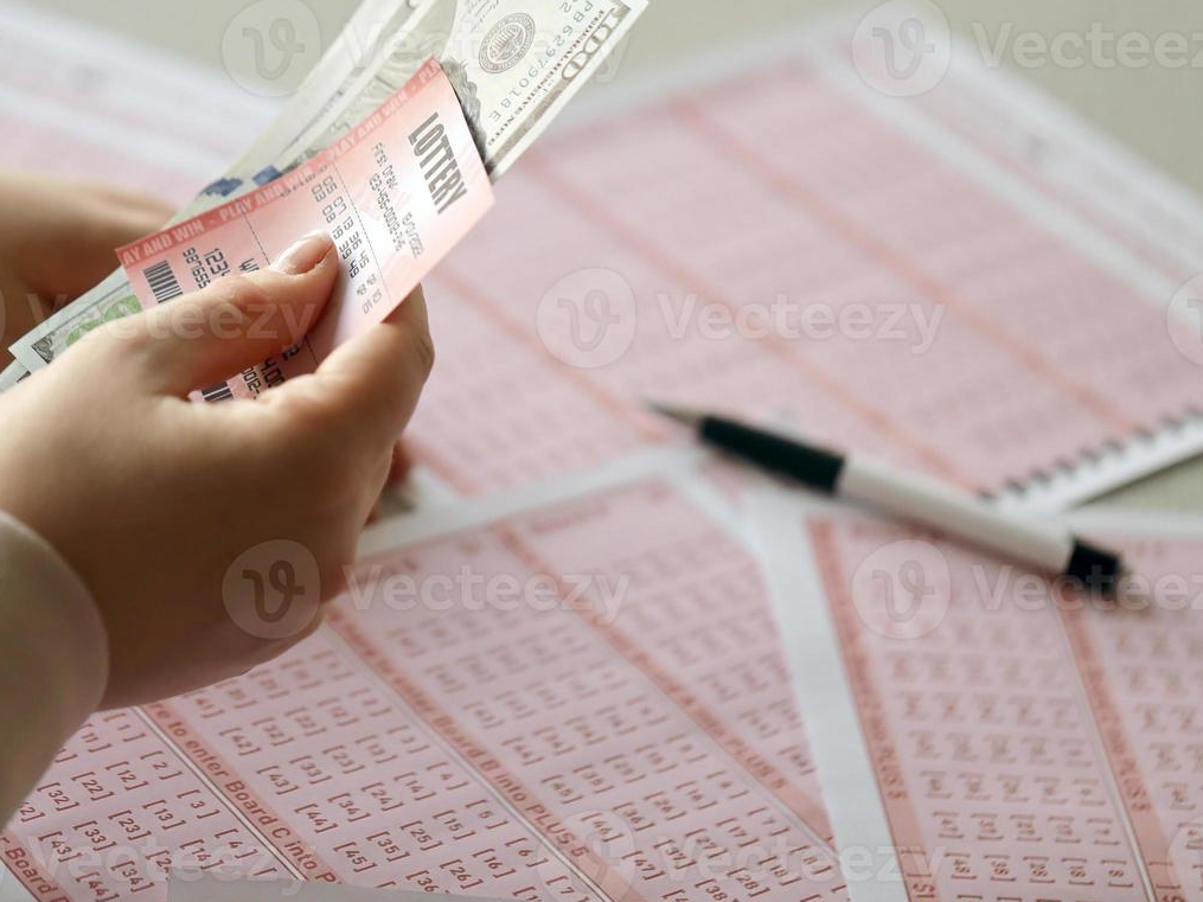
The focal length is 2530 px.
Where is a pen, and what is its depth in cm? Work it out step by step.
Pixel: (909, 499)
Opposite edges: (648, 402), (1122, 573)
Apparent span = √((1122 − 648)² + (573 − 402)²) = 504 px
Physical span ≈ 12.2 cm
Depth = focal length × physical span ÷ apparent span = 2530 × 12.2 ÷ 504 = 61.2 cm
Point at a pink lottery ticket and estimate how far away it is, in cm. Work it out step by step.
Pixel: (349, 204)
Opposite edges: (142, 305), (474, 145)
Apparent span = √((474 − 142)² + (305 − 145)²) = 369 px
Physical span ≈ 7.6 cm
Depth = focal length × physical span ÷ apparent span = 2530 × 7.6 ÷ 369 = 52.1 cm
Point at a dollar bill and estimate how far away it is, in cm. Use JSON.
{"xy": [416, 19], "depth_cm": 55.1}
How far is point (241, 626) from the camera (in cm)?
48.8
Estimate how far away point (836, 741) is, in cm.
55.9
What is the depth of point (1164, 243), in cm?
70.9
